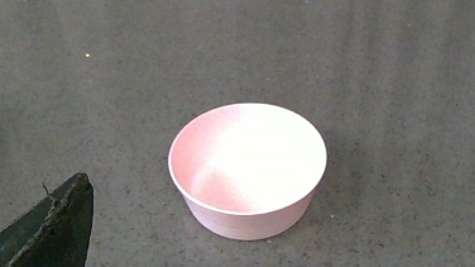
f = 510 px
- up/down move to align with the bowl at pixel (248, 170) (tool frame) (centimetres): 21.7 down
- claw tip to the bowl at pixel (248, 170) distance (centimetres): 33.6
